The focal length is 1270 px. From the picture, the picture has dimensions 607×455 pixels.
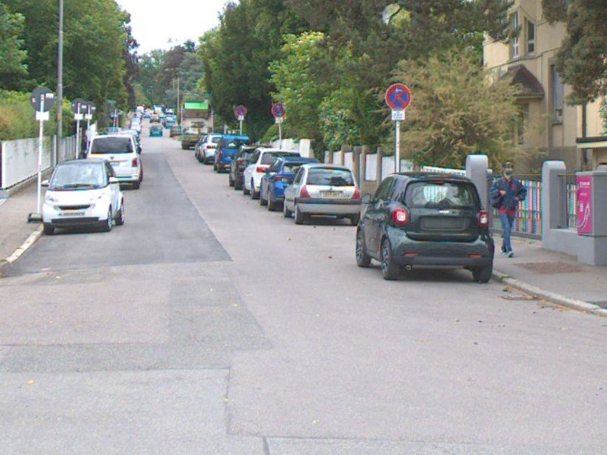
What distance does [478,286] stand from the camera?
18727mm

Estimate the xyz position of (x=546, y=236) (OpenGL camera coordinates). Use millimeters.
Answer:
(4522, -163, -23458)

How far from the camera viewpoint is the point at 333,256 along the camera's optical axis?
22.4m

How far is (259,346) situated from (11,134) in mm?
31286

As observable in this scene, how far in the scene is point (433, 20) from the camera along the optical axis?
3760cm

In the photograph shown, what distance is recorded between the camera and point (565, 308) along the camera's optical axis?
16149 mm

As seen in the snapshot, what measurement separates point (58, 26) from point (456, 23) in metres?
33.3

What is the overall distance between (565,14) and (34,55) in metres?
49.8

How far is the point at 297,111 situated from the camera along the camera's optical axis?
5189 centimetres

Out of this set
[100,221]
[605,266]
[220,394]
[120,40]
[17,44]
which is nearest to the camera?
[220,394]

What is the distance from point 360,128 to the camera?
41.4 m

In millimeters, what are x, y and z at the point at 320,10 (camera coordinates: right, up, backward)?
(531, 6449, -39478)

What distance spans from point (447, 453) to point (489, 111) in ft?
90.9

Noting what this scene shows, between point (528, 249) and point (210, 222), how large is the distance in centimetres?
1022

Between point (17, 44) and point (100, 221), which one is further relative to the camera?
point (17, 44)

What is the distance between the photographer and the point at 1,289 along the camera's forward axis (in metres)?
18.4

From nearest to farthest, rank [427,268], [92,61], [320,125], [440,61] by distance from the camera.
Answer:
[427,268]
[440,61]
[320,125]
[92,61]

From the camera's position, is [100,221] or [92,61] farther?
[92,61]

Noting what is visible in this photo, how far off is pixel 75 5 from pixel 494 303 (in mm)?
51716

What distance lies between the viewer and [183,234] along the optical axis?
91.7 ft

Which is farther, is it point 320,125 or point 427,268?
point 320,125

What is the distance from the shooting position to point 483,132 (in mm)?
34385

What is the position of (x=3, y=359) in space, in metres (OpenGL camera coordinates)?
(-2.51, -1.05, -10.87)
